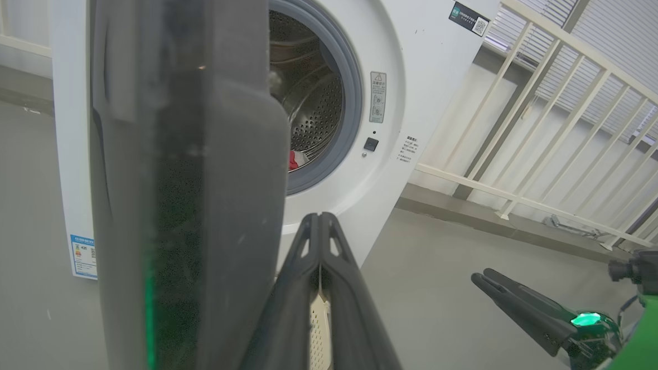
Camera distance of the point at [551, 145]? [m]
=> 1.520m from the camera.
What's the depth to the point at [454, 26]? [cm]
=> It's about 40.5cm away.
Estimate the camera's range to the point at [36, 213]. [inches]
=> 25.3in or so.
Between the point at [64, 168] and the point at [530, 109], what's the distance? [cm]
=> That's roughly 185.3cm.
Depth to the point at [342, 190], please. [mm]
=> The depth is 534mm.
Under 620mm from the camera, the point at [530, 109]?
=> no
